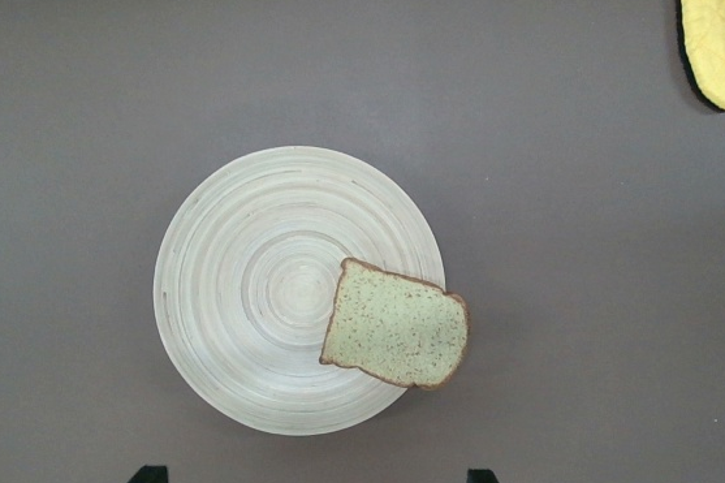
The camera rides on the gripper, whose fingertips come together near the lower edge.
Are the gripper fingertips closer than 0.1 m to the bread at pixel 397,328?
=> Nope
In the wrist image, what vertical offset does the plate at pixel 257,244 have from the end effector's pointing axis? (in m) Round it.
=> Up by 0.08 m
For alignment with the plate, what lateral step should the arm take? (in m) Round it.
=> Left by 0.09 m
